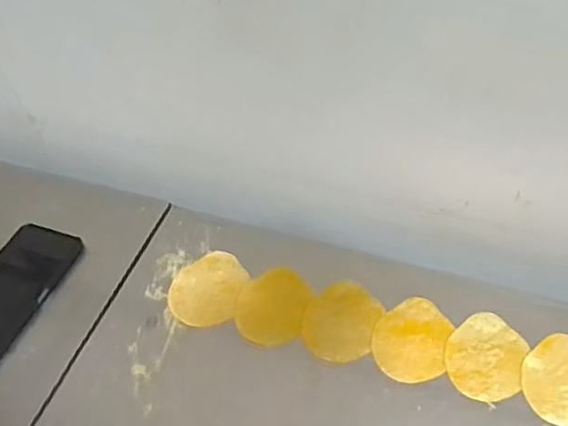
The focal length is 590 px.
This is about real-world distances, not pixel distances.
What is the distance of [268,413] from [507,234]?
0.930 ft

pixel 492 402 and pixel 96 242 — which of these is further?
pixel 96 242

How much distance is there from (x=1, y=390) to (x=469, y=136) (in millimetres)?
506

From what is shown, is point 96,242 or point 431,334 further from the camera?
point 96,242

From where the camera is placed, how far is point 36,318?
24.50 inches

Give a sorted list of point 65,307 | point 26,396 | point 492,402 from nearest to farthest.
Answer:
point 492,402 → point 26,396 → point 65,307

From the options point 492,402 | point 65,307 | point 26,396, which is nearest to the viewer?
point 492,402

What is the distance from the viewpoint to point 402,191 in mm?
617

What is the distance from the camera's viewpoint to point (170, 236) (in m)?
0.667

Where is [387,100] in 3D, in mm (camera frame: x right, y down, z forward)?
(108, -116, 604)

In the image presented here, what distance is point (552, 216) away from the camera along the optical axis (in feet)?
1.818

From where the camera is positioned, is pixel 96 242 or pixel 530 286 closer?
pixel 530 286

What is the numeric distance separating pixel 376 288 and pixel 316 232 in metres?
0.089

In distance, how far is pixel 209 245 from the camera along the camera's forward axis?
0.652 m

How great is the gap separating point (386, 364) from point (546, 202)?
0.220 m

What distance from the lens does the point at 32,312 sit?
24.65 inches

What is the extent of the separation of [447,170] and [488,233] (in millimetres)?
77

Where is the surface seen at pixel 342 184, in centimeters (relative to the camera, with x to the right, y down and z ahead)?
(6.4, -3.0, 63.5)

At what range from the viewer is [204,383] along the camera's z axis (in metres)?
0.558

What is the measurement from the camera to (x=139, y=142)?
701 millimetres

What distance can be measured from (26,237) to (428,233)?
0.432 m

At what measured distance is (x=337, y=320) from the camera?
58.3cm

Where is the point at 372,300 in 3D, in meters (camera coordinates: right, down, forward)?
(0.090, 0.088, 0.591)
